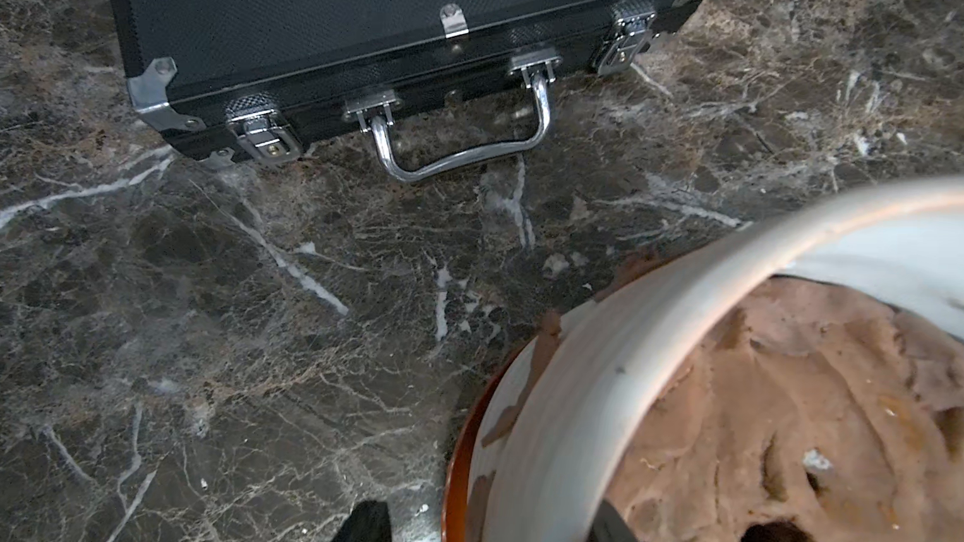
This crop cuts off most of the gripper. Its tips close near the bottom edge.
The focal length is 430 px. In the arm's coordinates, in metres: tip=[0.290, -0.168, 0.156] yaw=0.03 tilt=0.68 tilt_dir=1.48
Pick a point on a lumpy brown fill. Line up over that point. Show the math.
Lumpy brown fill: pixel (831, 482)
Going straight down, the gripper lands at: (460, 437)
Offset right in the image ≈ 0.111 m
Offset up in the image ≈ -0.002 m
Image right, in the arm's axes = (cos(yaw), sin(yaw)) = (cos(0.03), sin(0.03)) = (1.000, 0.030)
Image up, in the arm's axes = (-sin(yaw), cos(yaw)) = (-0.030, 1.000)
Move = offset right × image right + offset up × image up = 0.111 × (1.000, 0.030) + (-0.002) × (-0.030, 1.000) = (0.111, 0.001) m
New position = tip + move = (0.290, -0.168) + (0.111, 0.001) = (0.401, -0.167) m
Distance to move = √(0.111² + 0.001²) = 0.111 m
Already lined up (within 0.02 m)? 0.111 ≥ 0.02, so no
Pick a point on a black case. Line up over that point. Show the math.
Black case: pixel (280, 16)
Going straight down, the gripper lands at: (460, 437)
Offset right in the image ≈ -0.086 m
Offset up in the image ≈ 0.182 m
Image right, in the arm's axes = (cos(yaw), sin(yaw)) = (cos(0.03), sin(0.03)) = (1.000, 0.030)
Image up, in the arm's axes = (-sin(yaw), cos(yaw)) = (-0.030, 1.000)
Move = offset right × image right + offset up × image up = -0.086 × (1.000, 0.030) + 0.182 × (-0.030, 1.000) = (-0.091, 0.179) m
New position = tip + move = (0.290, -0.168) + (-0.091, 0.179) = (0.199, 0.011) m
Distance to move = √((-0.091)² + 0.179²) = 0.201 m
Already lined up (within 0.02 m)? 0.201 ≥ 0.02, so no
